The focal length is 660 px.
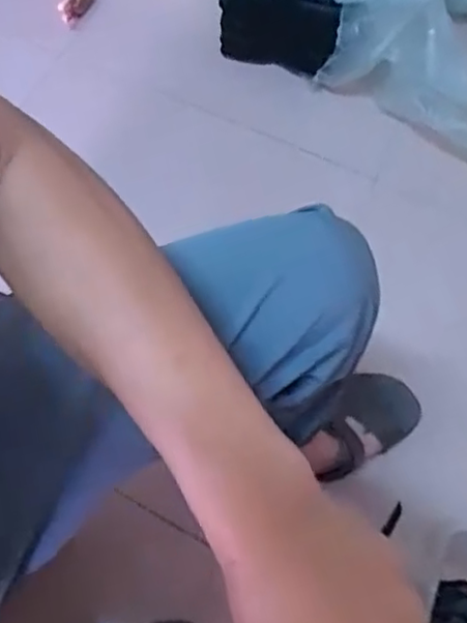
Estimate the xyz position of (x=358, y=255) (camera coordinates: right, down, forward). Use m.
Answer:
(0.085, -0.041, 0.472)

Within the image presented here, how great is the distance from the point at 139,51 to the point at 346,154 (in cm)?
40.6

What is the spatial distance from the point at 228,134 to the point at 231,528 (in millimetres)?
868

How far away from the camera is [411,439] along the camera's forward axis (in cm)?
97.9

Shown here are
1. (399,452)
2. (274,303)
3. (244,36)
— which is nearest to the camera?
(274,303)

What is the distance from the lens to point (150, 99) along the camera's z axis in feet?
3.62

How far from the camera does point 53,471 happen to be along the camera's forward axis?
49.1 centimetres

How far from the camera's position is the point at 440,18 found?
3.292 feet

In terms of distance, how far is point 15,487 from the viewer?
0.48 metres

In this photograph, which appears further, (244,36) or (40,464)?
(244,36)

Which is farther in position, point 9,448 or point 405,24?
point 405,24

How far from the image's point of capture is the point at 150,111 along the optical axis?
110.2cm

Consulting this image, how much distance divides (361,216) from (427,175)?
132mm

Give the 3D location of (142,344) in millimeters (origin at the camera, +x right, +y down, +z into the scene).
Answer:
(-44, 15, 317)

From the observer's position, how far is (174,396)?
321 millimetres

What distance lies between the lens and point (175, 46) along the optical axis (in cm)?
110.9

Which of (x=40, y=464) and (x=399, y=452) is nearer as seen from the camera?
(x=40, y=464)

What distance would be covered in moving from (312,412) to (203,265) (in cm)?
21.2

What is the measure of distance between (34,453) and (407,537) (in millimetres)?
577

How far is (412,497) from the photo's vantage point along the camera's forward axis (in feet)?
3.10

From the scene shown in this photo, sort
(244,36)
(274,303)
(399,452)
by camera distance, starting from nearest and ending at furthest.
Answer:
1. (274,303)
2. (399,452)
3. (244,36)

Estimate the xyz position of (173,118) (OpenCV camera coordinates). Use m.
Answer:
(-0.102, -0.334, 1.102)

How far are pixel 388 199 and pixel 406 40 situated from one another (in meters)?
0.25
